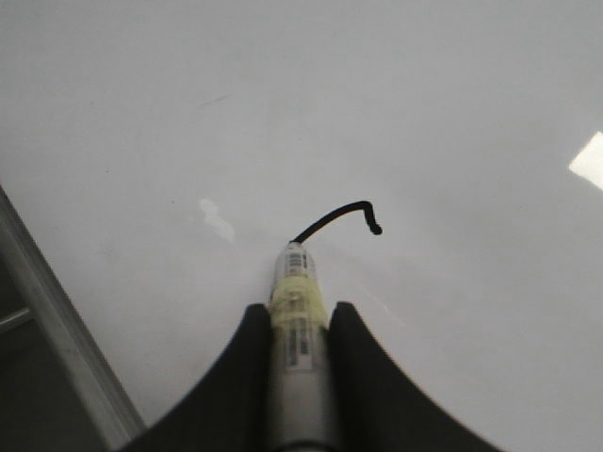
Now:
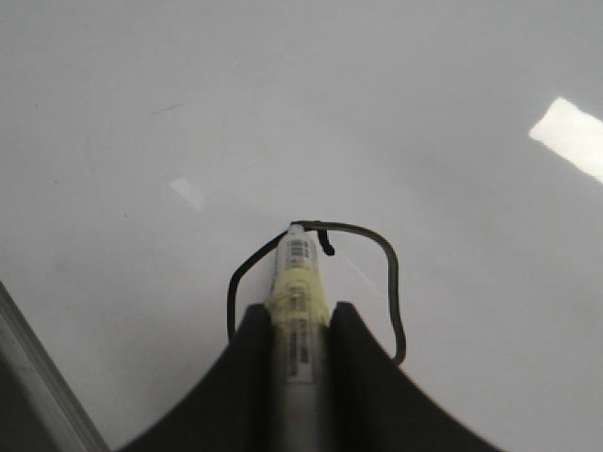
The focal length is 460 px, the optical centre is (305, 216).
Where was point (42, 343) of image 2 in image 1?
[87, 325]
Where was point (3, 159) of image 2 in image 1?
[57, 152]
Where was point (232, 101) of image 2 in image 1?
[276, 90]
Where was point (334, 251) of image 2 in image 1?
[379, 232]
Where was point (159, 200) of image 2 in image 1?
[204, 186]
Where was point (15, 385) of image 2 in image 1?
[59, 366]
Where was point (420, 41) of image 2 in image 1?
[465, 25]
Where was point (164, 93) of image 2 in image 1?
[211, 85]
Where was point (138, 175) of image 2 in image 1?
[184, 163]
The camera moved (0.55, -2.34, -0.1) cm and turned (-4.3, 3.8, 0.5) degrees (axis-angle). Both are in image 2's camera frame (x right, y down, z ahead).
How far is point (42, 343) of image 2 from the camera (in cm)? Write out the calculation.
Match in image 1: (87, 325)
Lens distortion: small
With the camera's turn undone = (87, 325) rotated by (4.3, -3.8, -0.5) degrees = (53, 294)
Disparity in y = 294 − 343 = -49 px
Pixels from centre = 294 − 216 = 78 px
Depth = (focal length × move down − pixels from centre × move ahead) / disparity = (460 × (-2.34) − 78 × (-0.1)) / (-49) = (-1076.4 − (-7.8)) / (-49) = -1068.6 / (-49) = 21.8 cm
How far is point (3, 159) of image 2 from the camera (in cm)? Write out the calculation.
Match in image 1: (57, 152)
Lens distortion: small
With the camera's turn undone = (57, 152) rotated by (4.3, -3.8, -0.5) degrees = (12, 116)
Disparity in y = 116 − 159 = -43 px
Pixels from centre = 116 − 216 = -100 px
Depth = (focal length × move down − pixels from centre × move ahead) / disparity = (460 × (-2.34) − (-100) × (-0.1)) / (-43) = (-1076.4 − 10) / (-43) = -1086.4 / (-43) = 25.3 cm
